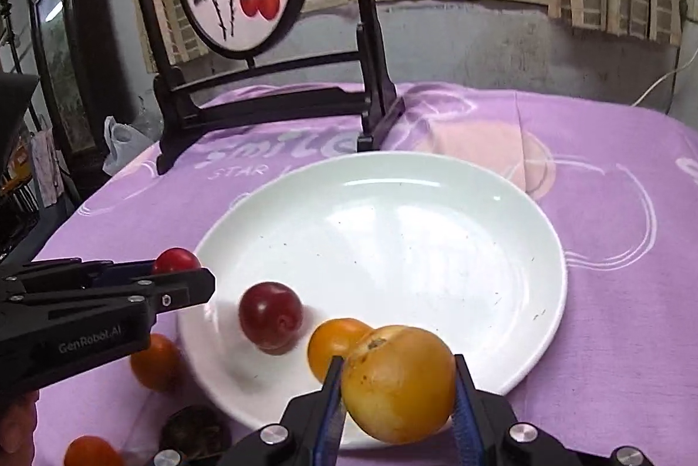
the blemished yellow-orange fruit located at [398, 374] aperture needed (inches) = 1.2
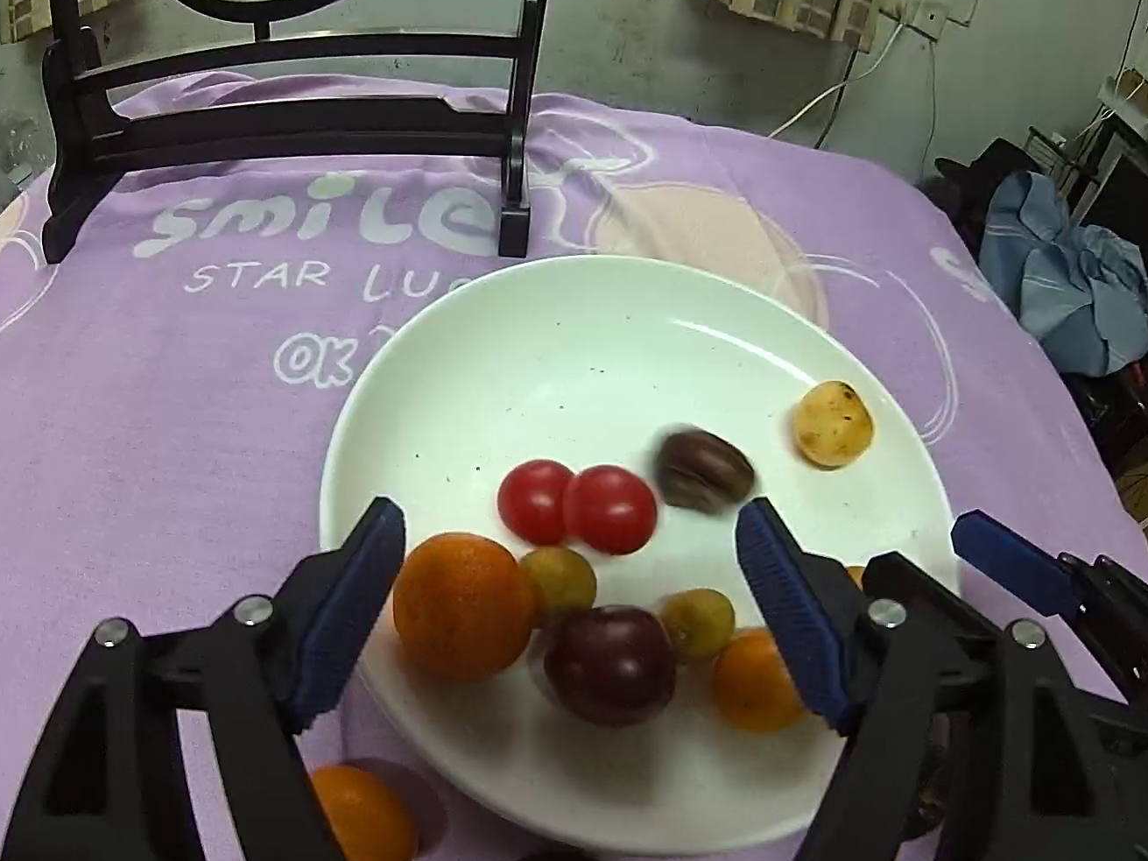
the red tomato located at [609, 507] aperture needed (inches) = 1.2
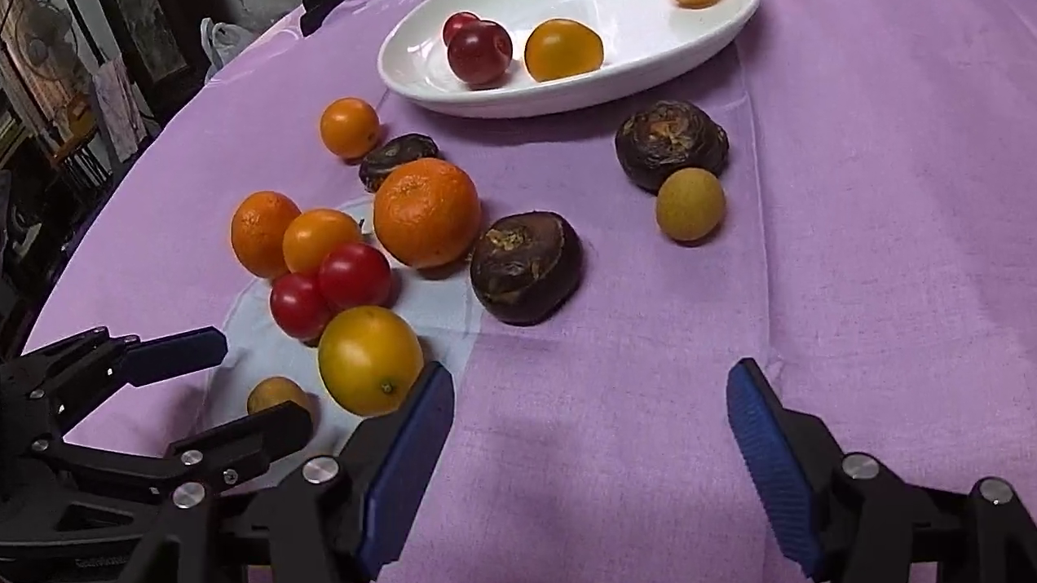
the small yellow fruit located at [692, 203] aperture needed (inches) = 1.0
